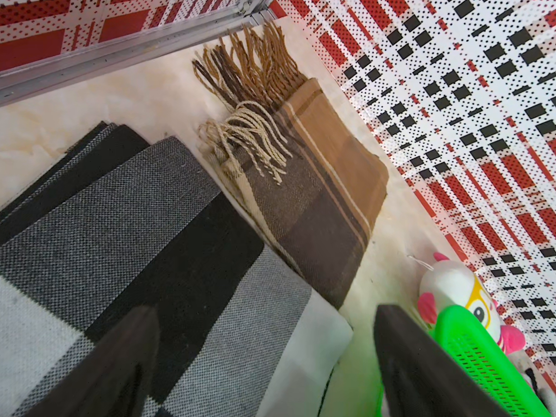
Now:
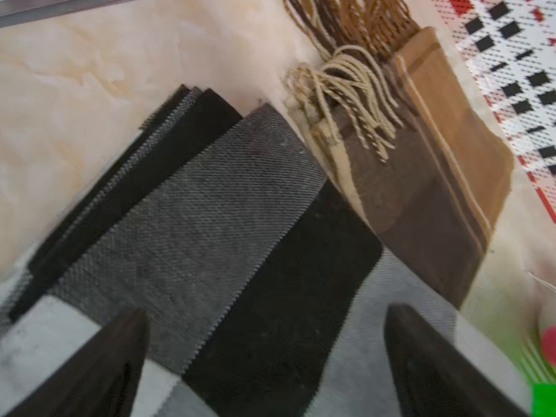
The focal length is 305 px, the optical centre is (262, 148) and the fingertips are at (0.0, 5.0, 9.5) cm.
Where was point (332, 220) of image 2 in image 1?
[220, 223]
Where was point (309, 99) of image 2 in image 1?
[217, 144]
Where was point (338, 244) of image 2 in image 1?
[225, 241]
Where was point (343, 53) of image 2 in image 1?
[243, 106]
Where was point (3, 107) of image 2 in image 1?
out of view
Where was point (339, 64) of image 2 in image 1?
[238, 116]
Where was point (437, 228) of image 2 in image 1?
[326, 230]
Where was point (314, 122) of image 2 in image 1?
[222, 161]
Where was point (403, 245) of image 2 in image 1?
[296, 245]
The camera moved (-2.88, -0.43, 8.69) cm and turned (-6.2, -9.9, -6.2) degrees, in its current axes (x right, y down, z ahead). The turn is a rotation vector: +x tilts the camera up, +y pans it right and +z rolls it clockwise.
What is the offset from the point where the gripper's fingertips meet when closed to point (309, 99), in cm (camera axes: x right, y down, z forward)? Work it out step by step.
Same point in image 1: (217, 144)
Lens distortion: small
With the camera's turn undone = (217, 144) rotated by (6.2, 9.9, 6.2) degrees = (272, 109)
Disparity in x = 272 − 309 = -37 px
Pixels from centre = 272 − 262 = 10 px
Depth = (focal length × move right − pixels from centre × move ahead) ÷ disparity = (305 × (-2.88) − 10 × 8.69) ÷ (-37) = (-878.4 − 86.9) ÷ (-37) = -965.3 ÷ (-37) = 26.1 cm
Right of the camera ≈ 4.0 cm
Down from the camera ≈ -4.0 cm
Offset = (right, down, depth) − fingertips = (4.0, -4.0, 26.1) − (0.0, 5.0, 9.5) = (4.0, -9.0, 16.6) cm
Between the fingers? no
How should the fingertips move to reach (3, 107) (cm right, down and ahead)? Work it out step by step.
Same point in image 1: out of view, so can't triangulate
Estimated depth ≈ 17.1 cm
Right of the camera = (x − centre x) × depth ÷ focal length = (3 − 262) × 17.1 ÷ 305 = -14.5 cm
Down from the camera = (y − centre y) × depth ÷ focal length = (107 − 148) × 17.1 ÷ 305 = -2.3 cm
Offset = (right, down, depth) − fingertips = (-14.5, -2.3, 17.1) − (0.0, 5.0, 9.5) = (-14.5, -7.3, 7.6) cm
Between the fingers? no
